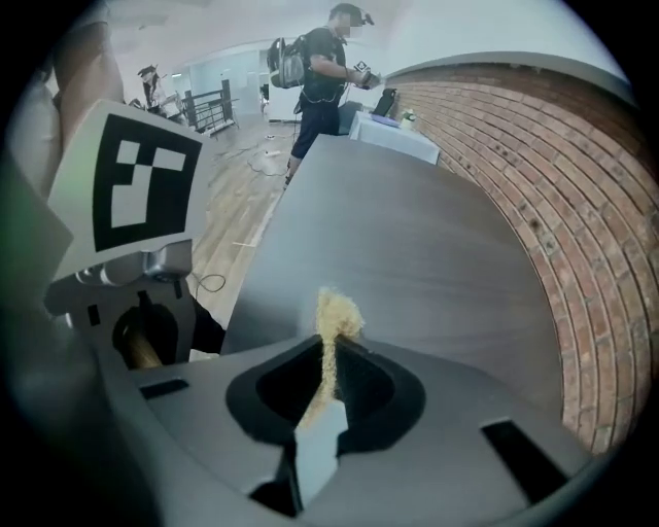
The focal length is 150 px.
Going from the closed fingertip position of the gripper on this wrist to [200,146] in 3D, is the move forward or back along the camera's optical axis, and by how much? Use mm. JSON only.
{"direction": "back", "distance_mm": 48}

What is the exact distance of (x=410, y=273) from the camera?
0.660ft

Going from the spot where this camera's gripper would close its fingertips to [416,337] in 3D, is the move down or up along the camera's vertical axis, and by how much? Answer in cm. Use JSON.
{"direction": "down", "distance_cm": 3.6}

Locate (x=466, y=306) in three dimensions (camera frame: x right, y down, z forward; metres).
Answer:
(0.209, 0.070, 0.183)

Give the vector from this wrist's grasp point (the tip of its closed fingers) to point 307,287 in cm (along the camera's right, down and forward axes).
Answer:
(-1.6, -2.1, 6.6)

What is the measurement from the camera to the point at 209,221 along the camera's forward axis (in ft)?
3.825

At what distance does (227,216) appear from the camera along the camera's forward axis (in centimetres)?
122.1

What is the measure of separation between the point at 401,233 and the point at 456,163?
38.39 inches

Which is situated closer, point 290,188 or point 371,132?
point 290,188

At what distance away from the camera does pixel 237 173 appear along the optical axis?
163.3cm

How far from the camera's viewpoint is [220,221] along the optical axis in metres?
1.181

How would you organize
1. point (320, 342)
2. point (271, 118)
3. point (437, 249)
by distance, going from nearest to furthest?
point (320, 342)
point (437, 249)
point (271, 118)

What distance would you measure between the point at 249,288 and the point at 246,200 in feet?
5.003

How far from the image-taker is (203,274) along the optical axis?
90.8 cm

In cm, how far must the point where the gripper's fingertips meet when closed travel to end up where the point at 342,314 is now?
2.2

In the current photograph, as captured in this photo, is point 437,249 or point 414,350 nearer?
point 414,350

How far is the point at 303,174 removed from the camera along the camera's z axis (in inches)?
12.05

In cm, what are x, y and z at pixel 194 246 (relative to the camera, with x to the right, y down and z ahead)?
(-106.1, -10.4, 101.4)

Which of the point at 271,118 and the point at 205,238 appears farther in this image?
the point at 271,118

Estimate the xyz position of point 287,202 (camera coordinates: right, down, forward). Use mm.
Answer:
(-67, -97, 249)

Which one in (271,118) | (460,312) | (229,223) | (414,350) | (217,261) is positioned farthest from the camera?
(271,118)

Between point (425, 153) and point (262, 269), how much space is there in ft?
4.184

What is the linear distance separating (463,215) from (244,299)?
50.6 cm

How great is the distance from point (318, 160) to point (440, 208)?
1.063 feet

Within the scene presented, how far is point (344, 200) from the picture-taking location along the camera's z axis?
0.887ft

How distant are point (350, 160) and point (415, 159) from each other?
33.3 centimetres

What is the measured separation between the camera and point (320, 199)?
0.862 feet
